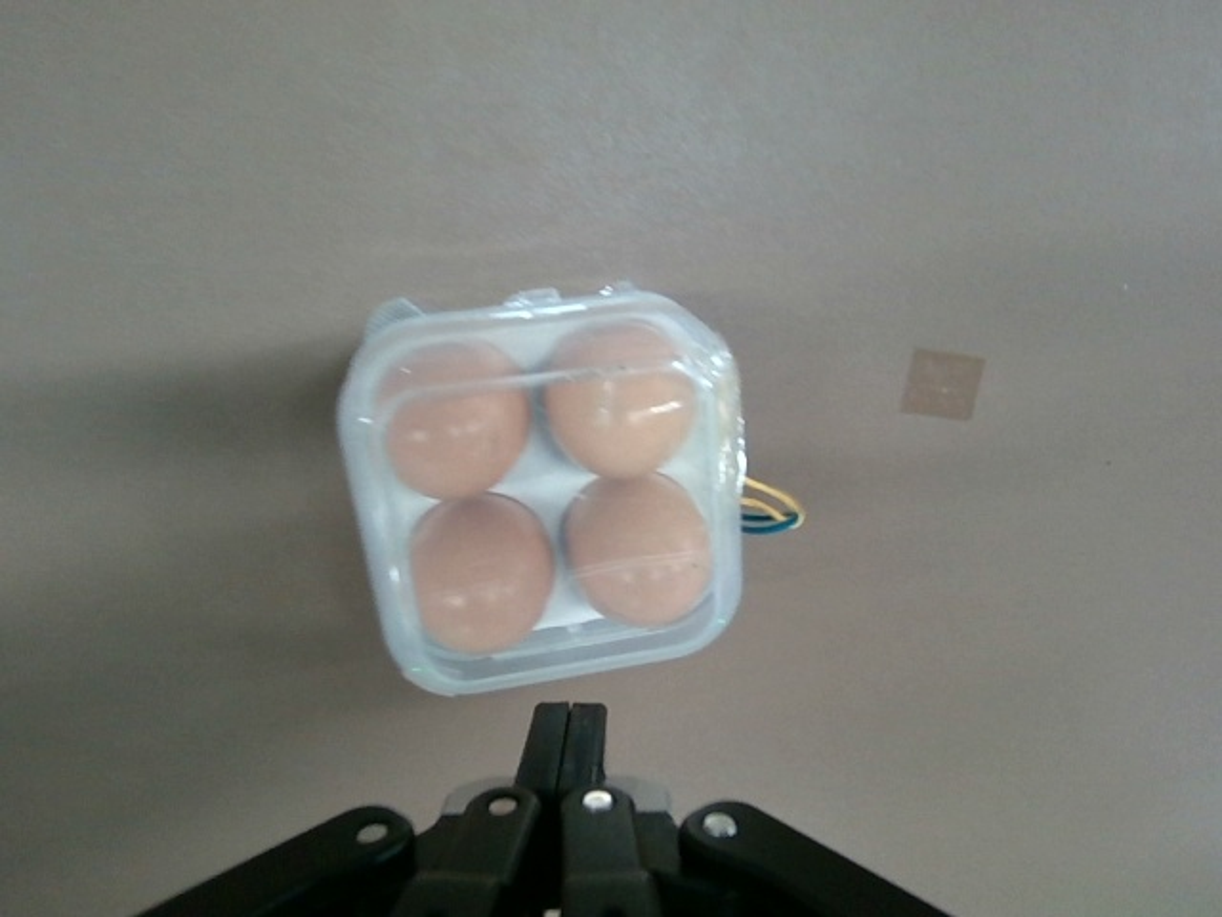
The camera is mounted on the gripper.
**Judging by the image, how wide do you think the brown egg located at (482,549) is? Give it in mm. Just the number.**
38

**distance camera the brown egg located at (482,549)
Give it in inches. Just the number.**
7.9

